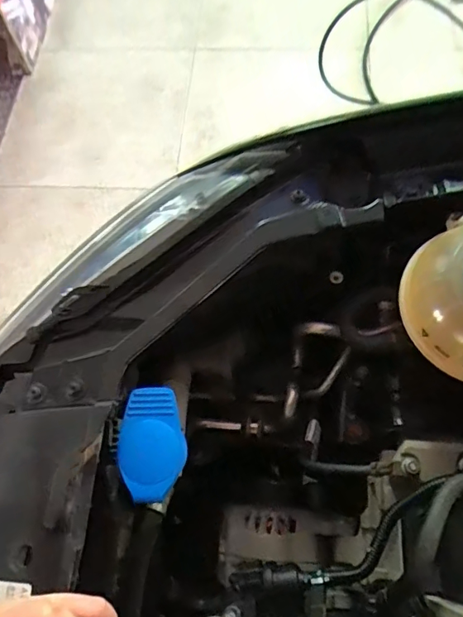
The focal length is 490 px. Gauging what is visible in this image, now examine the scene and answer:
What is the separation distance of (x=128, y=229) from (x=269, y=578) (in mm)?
377

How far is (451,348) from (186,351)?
0.31 metres

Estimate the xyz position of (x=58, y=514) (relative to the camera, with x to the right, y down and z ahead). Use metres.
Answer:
(-0.144, 0.171, 0.407)

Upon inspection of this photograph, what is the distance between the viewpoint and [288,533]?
1.883 feet

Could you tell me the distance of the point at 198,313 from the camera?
0.52 metres

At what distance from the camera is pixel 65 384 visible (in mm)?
465

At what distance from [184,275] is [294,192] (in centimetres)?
14.5

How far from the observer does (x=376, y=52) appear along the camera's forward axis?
1.79 meters

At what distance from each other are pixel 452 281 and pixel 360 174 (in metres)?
0.15

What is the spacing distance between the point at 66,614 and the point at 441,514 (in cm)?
28.9

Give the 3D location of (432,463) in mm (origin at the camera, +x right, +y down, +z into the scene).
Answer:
(196, 151, 477)

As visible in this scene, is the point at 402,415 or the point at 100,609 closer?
the point at 100,609

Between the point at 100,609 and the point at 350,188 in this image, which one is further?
the point at 350,188

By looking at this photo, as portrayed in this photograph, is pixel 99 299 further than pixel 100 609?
Yes

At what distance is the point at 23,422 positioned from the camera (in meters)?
0.46

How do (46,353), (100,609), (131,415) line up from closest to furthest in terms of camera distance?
(100,609) < (131,415) < (46,353)

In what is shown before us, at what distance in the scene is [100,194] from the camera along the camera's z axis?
1.54m

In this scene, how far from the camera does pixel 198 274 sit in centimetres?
49.1

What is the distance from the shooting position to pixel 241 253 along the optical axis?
0.49 m

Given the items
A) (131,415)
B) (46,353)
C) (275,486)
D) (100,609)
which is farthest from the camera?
(275,486)

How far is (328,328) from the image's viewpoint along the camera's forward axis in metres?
0.57

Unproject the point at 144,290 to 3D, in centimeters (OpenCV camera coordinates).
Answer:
(-9.0, -1.8, 50.7)

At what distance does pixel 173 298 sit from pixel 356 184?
0.22 m
